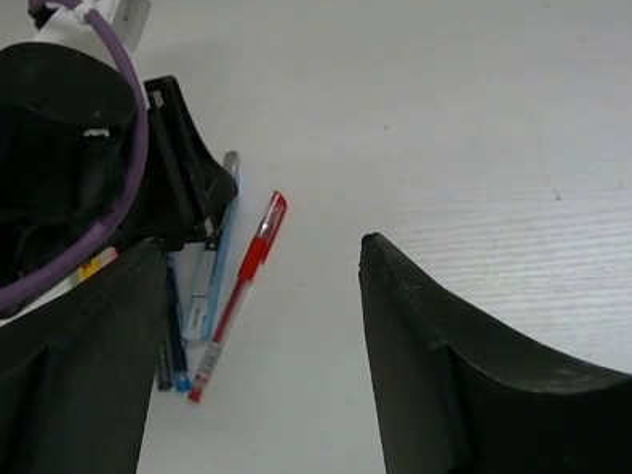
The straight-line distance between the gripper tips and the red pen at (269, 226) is 11.4 in.
